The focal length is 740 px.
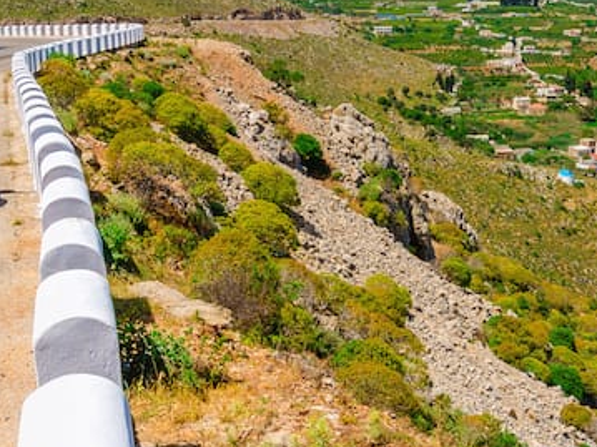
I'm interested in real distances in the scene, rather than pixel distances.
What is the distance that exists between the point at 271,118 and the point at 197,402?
26.8 meters

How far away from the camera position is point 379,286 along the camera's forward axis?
22.8 meters

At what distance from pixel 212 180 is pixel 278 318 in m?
10.0

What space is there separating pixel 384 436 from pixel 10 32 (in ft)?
164

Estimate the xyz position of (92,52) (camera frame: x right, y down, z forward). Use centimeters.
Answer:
(-837, -707, 3173)

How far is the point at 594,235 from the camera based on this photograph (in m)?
69.6

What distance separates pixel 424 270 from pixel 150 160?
1470cm

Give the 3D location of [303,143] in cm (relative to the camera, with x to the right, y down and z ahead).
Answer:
(31, -360, 3363)

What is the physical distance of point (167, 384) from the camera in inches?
310

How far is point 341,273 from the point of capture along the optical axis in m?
23.8

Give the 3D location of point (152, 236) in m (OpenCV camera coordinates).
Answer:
(-2.55, 0.24, 13.57)

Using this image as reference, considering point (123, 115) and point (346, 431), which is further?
point (123, 115)

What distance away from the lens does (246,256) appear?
13.1 m

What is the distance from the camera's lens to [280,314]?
12438mm

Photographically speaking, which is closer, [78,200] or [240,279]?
[78,200]

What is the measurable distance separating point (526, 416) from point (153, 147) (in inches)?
511

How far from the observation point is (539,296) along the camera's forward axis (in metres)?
40.5

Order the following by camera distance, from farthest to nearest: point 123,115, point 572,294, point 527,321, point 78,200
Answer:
point 572,294 → point 527,321 → point 123,115 → point 78,200

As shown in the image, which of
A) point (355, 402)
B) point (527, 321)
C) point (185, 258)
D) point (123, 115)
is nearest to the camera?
point (355, 402)

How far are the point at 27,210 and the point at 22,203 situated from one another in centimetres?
37

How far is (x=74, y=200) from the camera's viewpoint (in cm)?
712

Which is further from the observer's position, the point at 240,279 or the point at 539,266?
the point at 539,266

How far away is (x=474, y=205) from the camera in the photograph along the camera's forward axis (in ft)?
197
